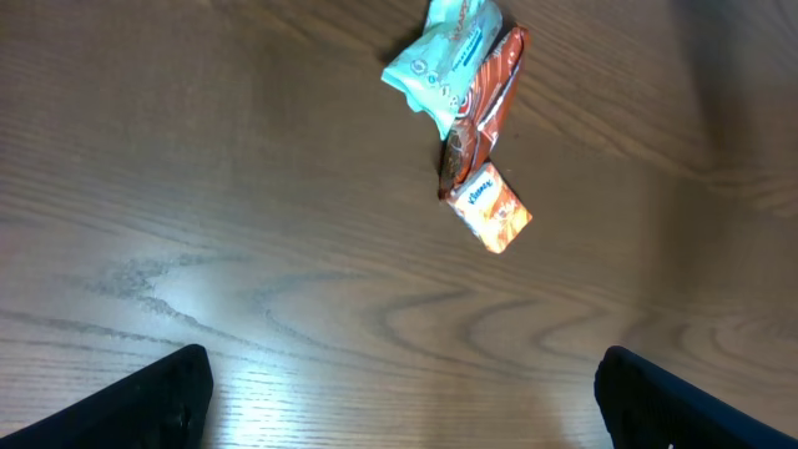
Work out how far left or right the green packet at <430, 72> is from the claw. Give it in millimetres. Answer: Right: 24 mm.
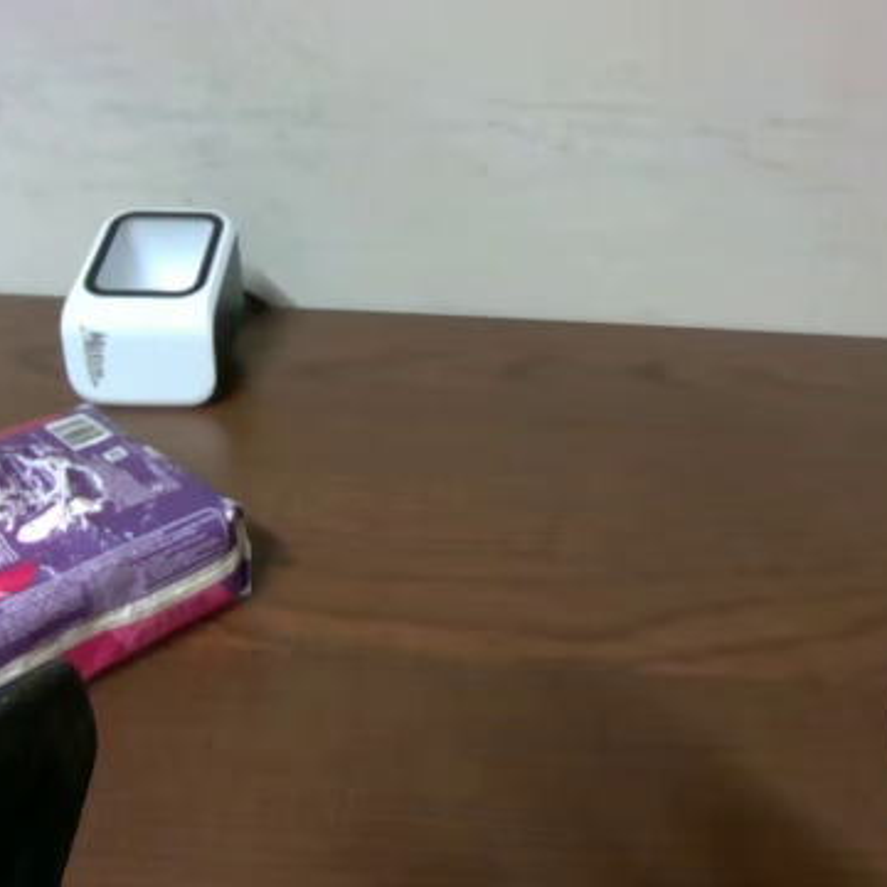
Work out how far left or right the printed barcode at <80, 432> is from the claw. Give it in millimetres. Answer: Left: 178 mm.
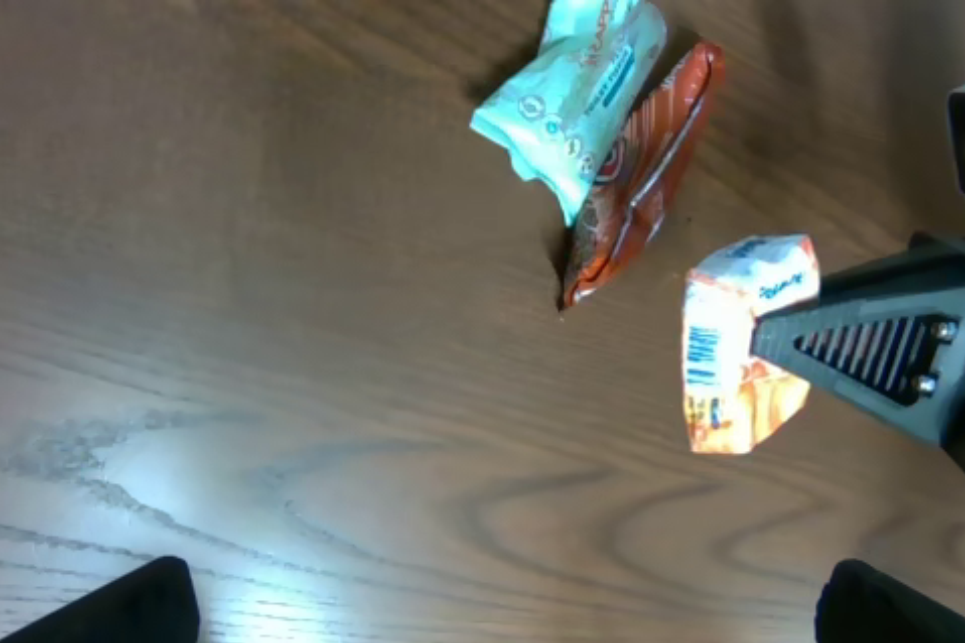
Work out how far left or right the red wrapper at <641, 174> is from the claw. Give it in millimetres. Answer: Right: 77 mm.
